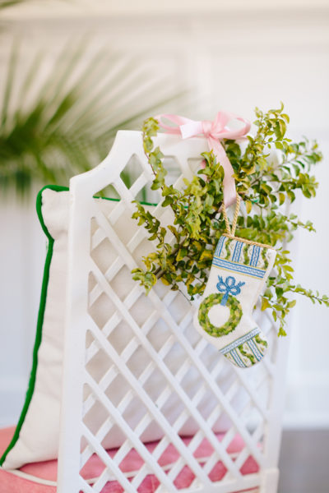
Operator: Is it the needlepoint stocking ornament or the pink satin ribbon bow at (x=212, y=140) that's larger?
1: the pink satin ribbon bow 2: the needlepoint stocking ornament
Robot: 2
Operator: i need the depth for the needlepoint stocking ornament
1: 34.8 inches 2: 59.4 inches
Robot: 1
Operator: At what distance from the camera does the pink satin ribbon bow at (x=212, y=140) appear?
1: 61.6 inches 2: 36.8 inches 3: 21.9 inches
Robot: 2
